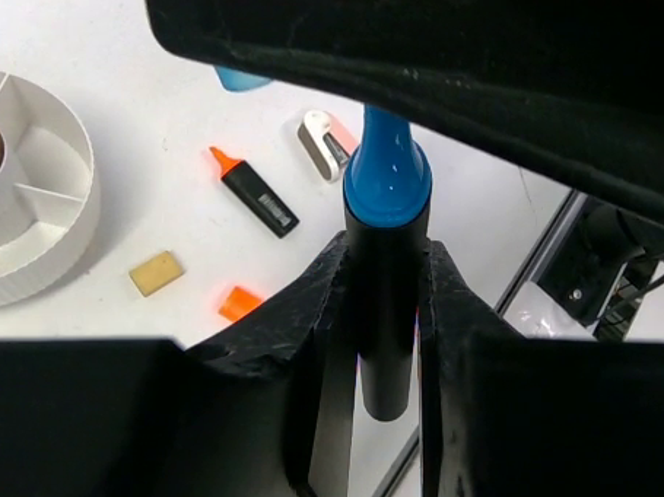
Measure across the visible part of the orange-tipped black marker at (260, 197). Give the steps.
Real span ≈ 10.1 cm
Endpoints: (210, 147), (292, 229)
Apparent span = √((292 − 210)² + (229 − 147)²) = 116 px
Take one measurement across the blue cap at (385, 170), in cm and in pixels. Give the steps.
Real span ≈ 1.6 cm
Endpoints: (351, 160), (431, 184)
Apparent span = √((431 − 351)² + (184 − 160)²) = 84 px
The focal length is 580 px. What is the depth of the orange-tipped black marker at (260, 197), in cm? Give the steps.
Distance from the camera = focal length × real span / apparent span = 580 × 10.1 / 116 = 50.5 cm
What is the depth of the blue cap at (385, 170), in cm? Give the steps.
Distance from the camera = focal length × real span / apparent span = 580 × 1.6 / 84 = 11.0 cm
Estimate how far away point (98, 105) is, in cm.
48.3
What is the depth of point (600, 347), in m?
0.03
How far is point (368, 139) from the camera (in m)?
0.10
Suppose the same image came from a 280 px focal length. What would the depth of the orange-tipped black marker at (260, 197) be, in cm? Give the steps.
Distance from the camera = focal length × real span / apparent span = 280 × 10.1 / 116 = 24.4 cm
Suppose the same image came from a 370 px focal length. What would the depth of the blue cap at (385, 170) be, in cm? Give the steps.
Distance from the camera = focal length × real span / apparent span = 370 × 1.6 / 84 = 7.0 cm
